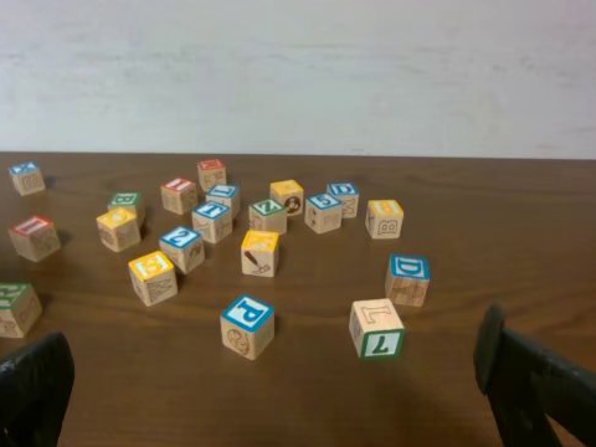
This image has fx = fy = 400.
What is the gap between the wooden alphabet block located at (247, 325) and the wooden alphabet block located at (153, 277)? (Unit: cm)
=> About 6.8 centimetres
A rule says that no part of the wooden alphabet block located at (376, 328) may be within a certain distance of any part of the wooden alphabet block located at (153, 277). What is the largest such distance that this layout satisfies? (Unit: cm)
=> About 14.6 centimetres
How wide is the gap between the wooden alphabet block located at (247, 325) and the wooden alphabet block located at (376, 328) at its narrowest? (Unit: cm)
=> About 5.7 centimetres
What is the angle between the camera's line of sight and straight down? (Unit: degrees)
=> About 58°
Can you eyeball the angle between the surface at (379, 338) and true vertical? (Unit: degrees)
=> About 2°
